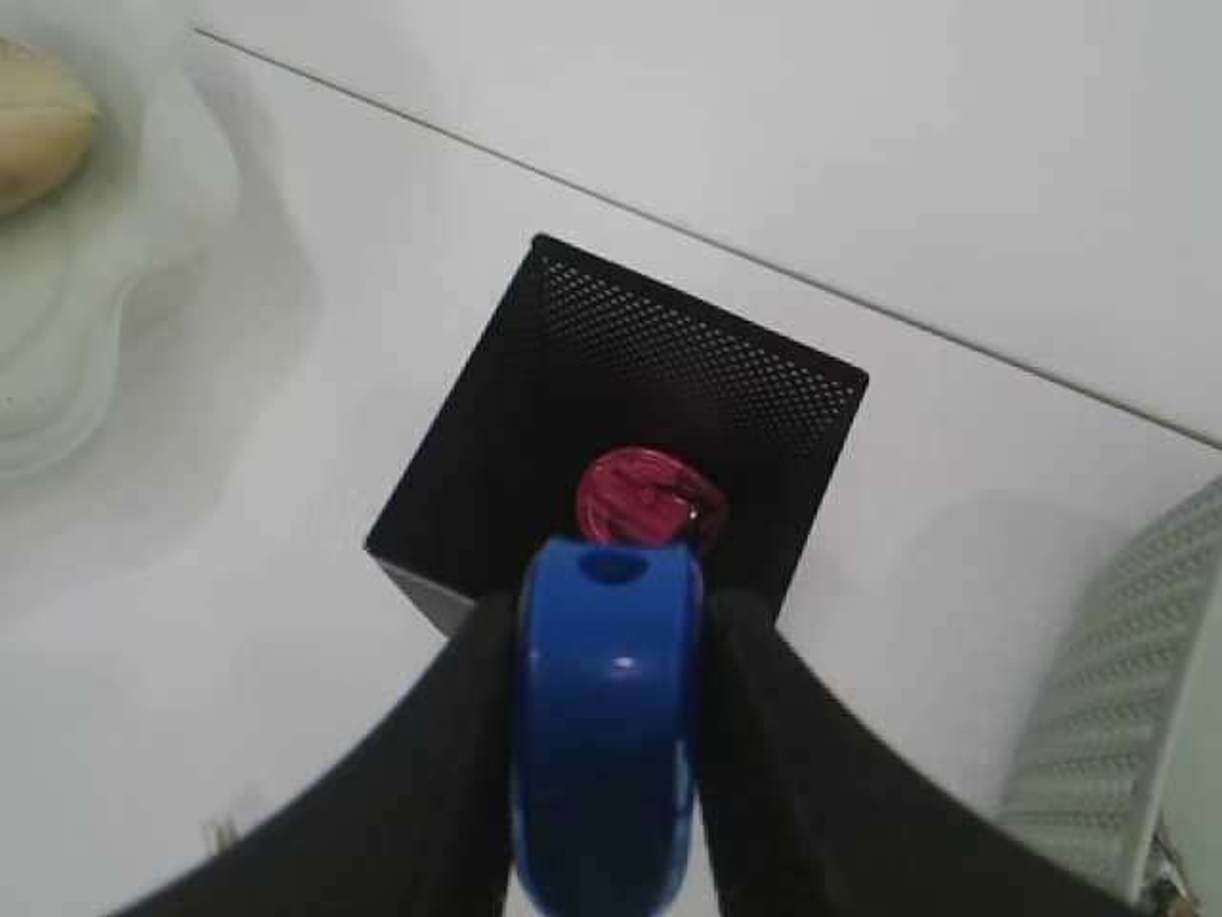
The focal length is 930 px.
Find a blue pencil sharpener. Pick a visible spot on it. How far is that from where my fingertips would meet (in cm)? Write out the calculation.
Where the fingertips would meet: pixel (606, 618), depth ≈ 12.1 cm
Blue pencil sharpener: pixel (606, 715), depth ≈ 9.7 cm
Forward = object depth − fingertip depth = 9.7 − 12.1 = -2.4 cm
Right of the fingertips ≈ 0.0 cm
Down from the fingertips ≈ 0.5 cm
Distance = √(forward² + right² + down²) = √((-2.4)² + 0.0² + 0.5²) = 2.5 cm
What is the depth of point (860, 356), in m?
0.303
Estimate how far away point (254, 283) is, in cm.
30.4
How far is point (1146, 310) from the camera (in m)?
0.312
